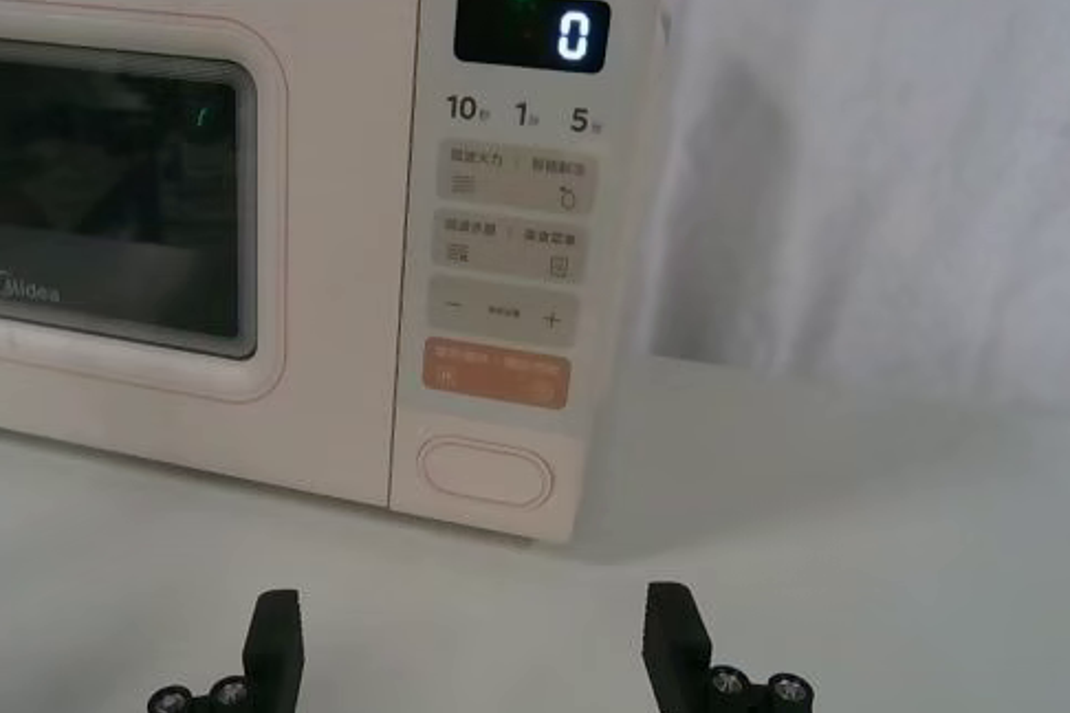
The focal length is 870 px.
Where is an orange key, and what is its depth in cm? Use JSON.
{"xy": [500, 379], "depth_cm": 34.5}
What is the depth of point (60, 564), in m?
0.352
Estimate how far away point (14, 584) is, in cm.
33.9
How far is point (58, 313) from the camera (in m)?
0.393
